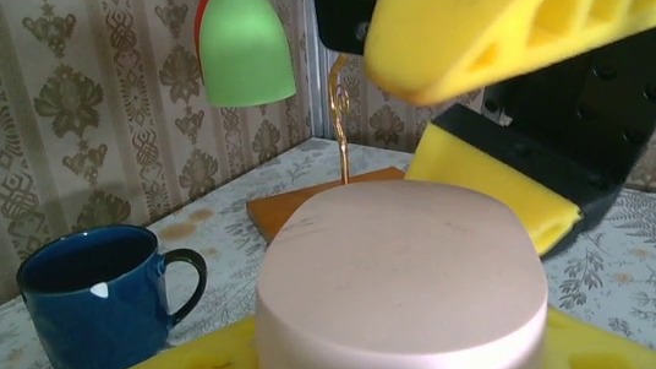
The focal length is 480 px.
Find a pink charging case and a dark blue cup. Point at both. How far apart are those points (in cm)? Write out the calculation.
Pink charging case: at (400, 313), depth ≈ 5.2 cm
Dark blue cup: at (82, 300), depth ≈ 31.3 cm
Difference across the image ≈ 22.3 cm
Depth difference = 31.3 - 5.2 = 26.1 cm
Distance = √(difference across the image² + depth difference²) = √(22.3² + 26.1²) = 34.3 cm
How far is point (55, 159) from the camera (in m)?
0.469
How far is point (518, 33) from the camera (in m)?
0.076
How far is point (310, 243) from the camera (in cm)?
6.5
